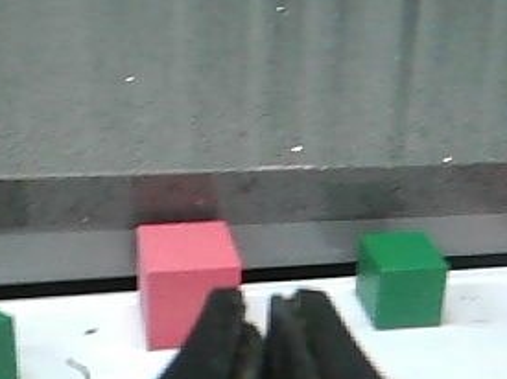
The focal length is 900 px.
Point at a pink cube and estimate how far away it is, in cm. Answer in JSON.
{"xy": [188, 262], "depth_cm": 56.7}
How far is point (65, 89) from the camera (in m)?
0.74
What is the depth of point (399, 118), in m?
0.73
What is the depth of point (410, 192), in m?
0.65
